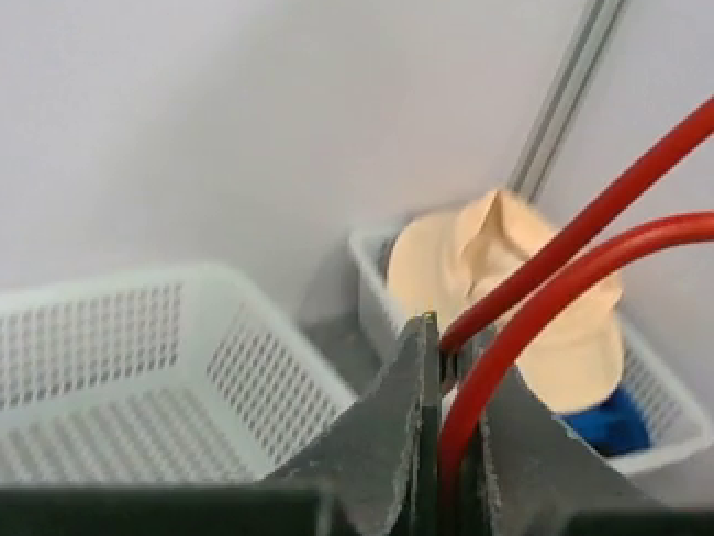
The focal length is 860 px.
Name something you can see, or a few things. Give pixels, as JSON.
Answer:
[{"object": "cable", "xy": [693, 238]}]

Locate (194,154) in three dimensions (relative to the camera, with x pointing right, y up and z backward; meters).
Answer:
(-0.132, 0.094, -0.729)

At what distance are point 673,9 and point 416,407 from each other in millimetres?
818

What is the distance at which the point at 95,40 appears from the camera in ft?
2.05

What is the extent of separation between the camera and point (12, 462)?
67.9 centimetres

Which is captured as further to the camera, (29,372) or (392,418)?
(29,372)

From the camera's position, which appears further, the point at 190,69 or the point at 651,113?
the point at 651,113

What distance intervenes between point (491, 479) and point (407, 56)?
73.4 cm

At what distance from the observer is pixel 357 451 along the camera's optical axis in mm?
88

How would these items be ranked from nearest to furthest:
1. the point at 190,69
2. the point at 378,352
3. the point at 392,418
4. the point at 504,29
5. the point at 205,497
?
1. the point at 205,497
2. the point at 392,418
3. the point at 190,69
4. the point at 504,29
5. the point at 378,352

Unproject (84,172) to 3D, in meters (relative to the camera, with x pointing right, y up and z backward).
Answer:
(-0.207, 0.074, -0.688)

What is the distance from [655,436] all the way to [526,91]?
1.244 ft

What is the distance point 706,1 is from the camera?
2.554 ft

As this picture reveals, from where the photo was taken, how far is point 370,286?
828 mm

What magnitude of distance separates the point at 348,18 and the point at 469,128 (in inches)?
8.55

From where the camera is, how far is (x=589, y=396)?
783 mm

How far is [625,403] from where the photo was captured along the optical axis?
82.1cm

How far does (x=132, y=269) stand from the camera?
0.75 m
